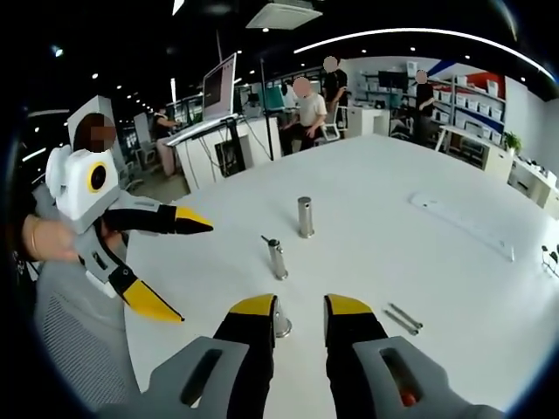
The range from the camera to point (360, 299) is 19.4 cm.
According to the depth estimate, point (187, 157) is 168.2 cm from the camera.
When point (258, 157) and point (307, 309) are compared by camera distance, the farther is point (258, 157).
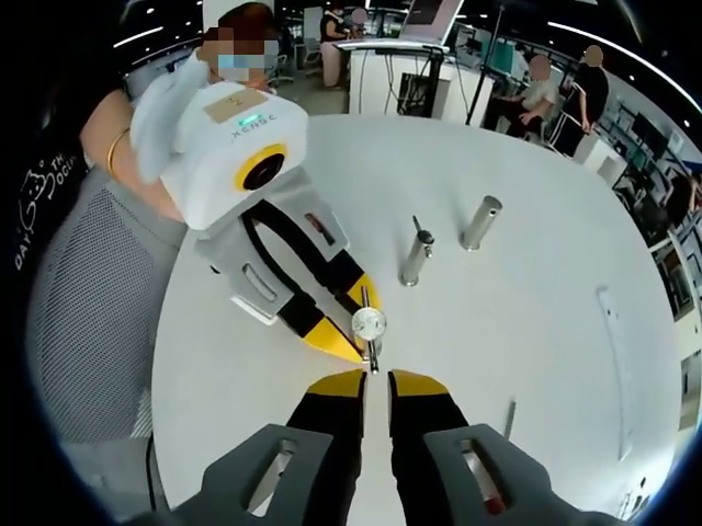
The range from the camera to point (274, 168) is 9.0 cm.
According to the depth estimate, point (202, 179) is 6.4 cm from the camera.
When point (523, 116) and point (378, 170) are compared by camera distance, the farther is point (523, 116).
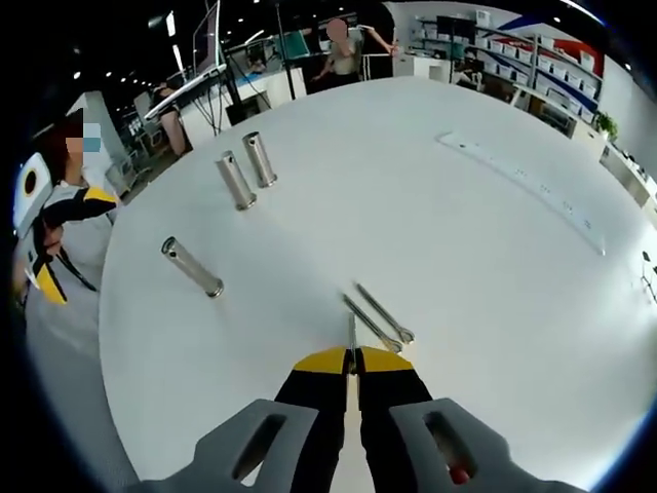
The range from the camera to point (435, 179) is 21.5 cm.
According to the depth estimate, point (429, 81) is 61.7 cm from the camera.
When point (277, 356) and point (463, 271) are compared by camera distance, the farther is point (463, 271).
